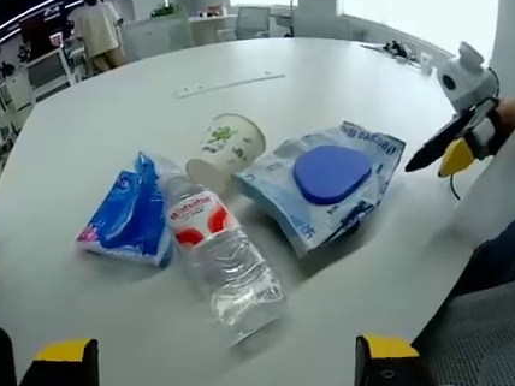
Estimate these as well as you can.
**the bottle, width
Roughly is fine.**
0.05 m.

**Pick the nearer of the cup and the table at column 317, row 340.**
The table.

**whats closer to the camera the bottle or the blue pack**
The bottle.

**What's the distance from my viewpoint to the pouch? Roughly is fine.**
0.24 m.

